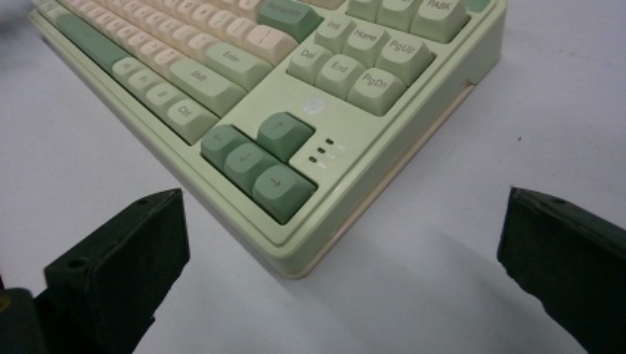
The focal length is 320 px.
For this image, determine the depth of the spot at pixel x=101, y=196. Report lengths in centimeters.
about 17.2cm
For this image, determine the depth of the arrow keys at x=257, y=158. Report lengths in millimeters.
about 123mm
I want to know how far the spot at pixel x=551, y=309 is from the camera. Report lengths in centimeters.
about 7.1cm
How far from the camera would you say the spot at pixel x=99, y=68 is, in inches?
about 8.0in
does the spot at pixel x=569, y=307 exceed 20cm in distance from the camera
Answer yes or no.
no
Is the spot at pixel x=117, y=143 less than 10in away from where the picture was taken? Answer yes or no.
yes
